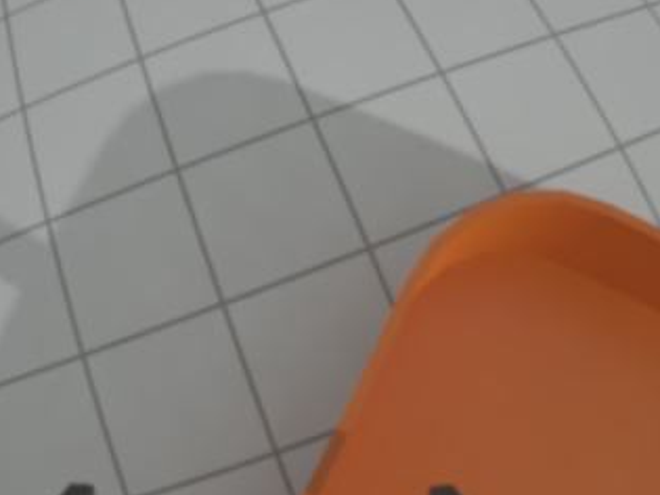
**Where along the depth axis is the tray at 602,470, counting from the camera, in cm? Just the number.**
18.2

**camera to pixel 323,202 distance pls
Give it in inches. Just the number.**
8.3

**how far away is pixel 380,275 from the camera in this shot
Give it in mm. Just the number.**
203

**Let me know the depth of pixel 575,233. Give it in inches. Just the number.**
6.8

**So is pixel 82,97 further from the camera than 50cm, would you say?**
no

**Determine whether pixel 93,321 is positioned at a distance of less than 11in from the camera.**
yes

